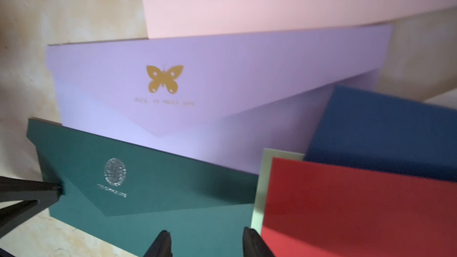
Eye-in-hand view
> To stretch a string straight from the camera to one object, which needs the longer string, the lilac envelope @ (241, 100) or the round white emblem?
the round white emblem
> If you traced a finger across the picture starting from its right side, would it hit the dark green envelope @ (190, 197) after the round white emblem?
no
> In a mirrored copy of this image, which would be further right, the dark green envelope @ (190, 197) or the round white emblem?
the round white emblem
